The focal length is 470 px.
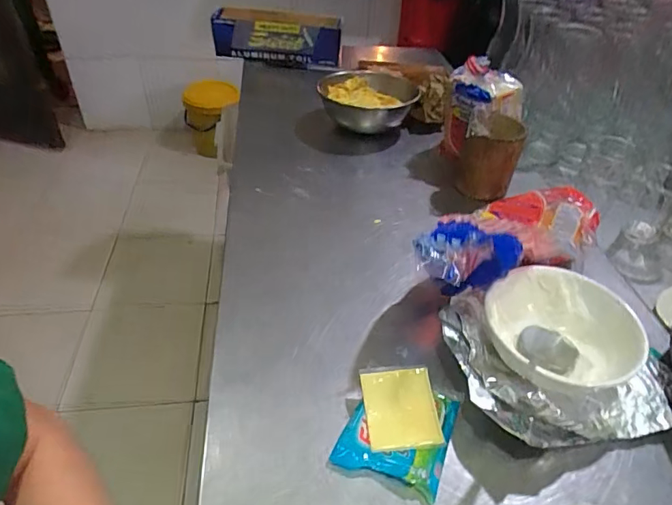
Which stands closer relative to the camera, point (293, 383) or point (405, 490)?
point (405, 490)

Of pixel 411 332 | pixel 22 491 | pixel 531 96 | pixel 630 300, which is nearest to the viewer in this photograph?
pixel 22 491

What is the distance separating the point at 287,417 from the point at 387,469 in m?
0.127

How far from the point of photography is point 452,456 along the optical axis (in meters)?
0.488

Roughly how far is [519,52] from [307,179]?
60.8 cm

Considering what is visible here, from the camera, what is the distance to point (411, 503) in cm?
45.9

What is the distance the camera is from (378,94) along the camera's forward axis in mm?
1087

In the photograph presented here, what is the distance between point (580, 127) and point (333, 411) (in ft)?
3.114

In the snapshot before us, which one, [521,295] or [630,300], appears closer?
[521,295]

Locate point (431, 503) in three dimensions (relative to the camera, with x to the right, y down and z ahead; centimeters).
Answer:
(9.2, 24.2, 45.8)

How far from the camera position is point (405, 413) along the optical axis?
50.1 cm

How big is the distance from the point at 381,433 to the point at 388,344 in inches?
5.69

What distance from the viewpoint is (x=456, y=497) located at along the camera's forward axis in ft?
1.526

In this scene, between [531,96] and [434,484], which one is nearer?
[434,484]

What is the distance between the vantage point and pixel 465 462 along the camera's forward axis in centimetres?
48.7

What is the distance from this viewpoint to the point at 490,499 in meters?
0.465

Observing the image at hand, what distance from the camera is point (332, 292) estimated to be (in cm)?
69.6

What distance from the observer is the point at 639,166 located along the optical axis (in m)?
0.841

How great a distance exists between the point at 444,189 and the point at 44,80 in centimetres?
240.6

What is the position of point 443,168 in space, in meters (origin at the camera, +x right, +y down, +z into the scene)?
(0.207, -0.162, 0.911)

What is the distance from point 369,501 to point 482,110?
67.9 centimetres

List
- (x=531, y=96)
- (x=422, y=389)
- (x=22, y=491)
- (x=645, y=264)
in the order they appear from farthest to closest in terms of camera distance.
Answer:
(x=531, y=96) > (x=645, y=264) > (x=422, y=389) > (x=22, y=491)

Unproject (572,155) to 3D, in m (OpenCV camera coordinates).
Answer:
(0.562, -0.230, 1.121)
